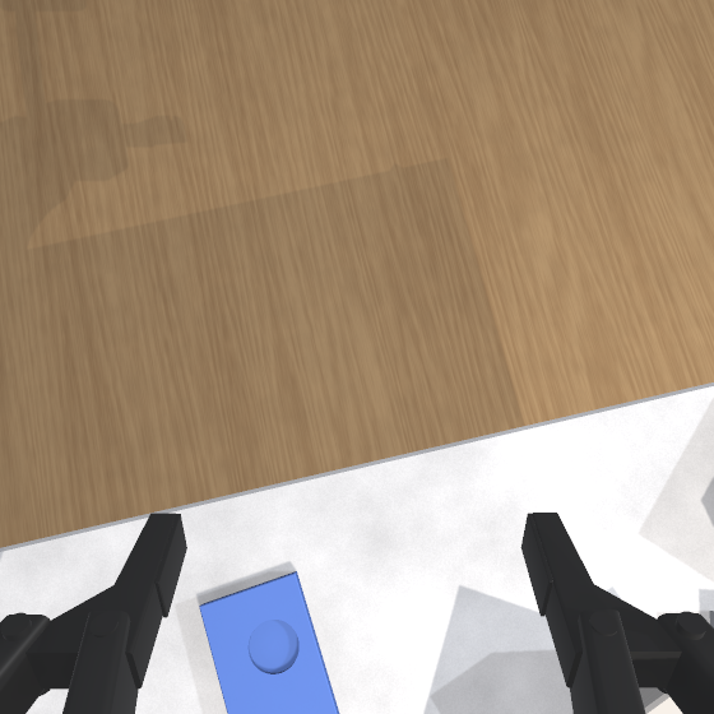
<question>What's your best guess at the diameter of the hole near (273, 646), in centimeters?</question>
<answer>2.3</answer>
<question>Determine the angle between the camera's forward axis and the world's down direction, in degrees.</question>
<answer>13</answer>
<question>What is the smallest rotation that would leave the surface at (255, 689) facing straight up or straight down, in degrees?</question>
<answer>0</answer>
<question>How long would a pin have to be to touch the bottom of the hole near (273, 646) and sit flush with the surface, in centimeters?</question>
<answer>0.3</answer>
